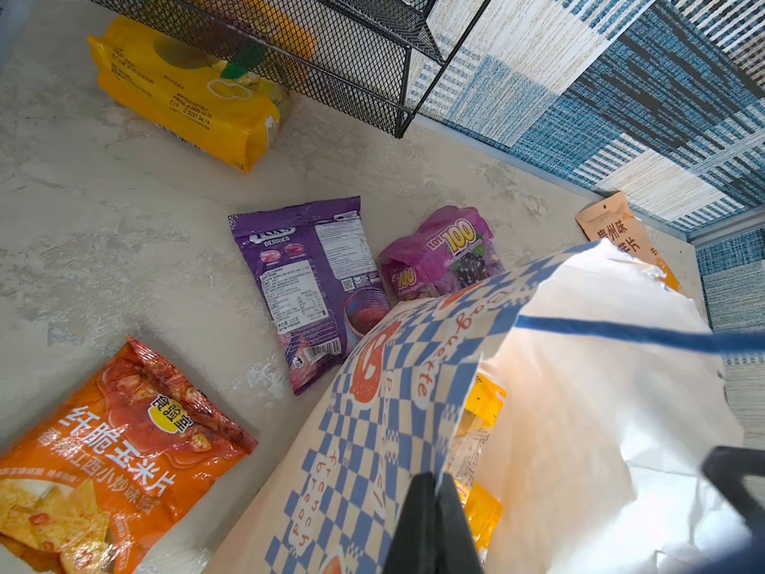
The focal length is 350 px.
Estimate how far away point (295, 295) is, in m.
0.338
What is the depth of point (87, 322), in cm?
28.6
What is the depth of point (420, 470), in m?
0.094
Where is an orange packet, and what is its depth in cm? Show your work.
Location: (101, 467)
Opposite edges: (39, 424), (162, 537)
Size in pixels = sqrt((162 - 39)**2 + (537 - 424)**2) = 167 px
Real size ~ 11.4 cm
Depth = focal length * real size / size in pixels = 350 * 11.4 / 167 = 23.9 cm
